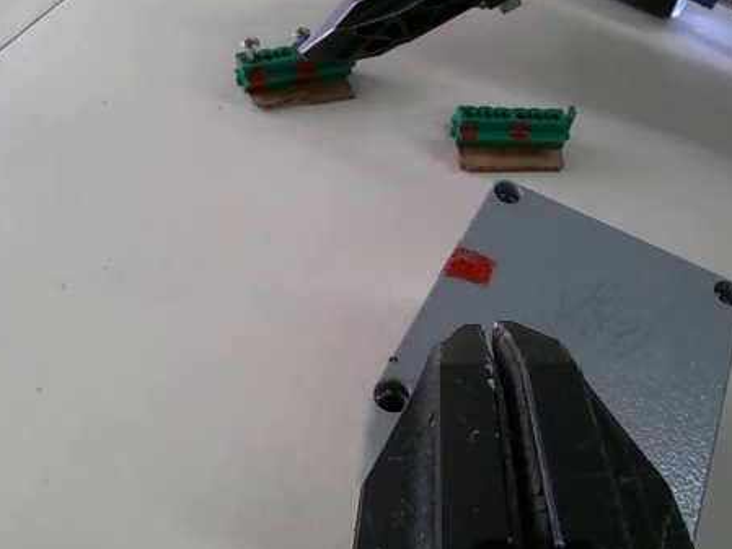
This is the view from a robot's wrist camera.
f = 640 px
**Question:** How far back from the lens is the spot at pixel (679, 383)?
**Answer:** 14.1 centimeters

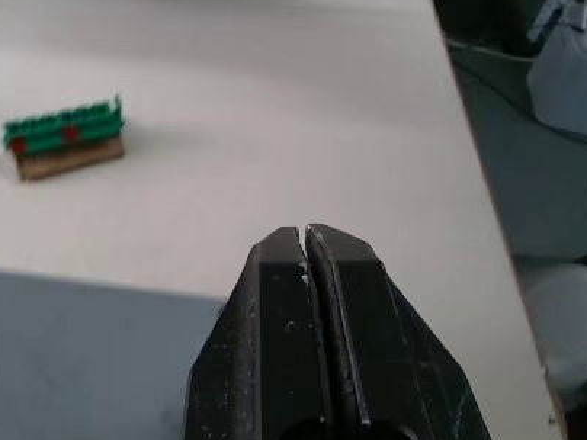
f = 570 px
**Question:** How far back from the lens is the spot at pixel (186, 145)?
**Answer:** 25.1 centimeters

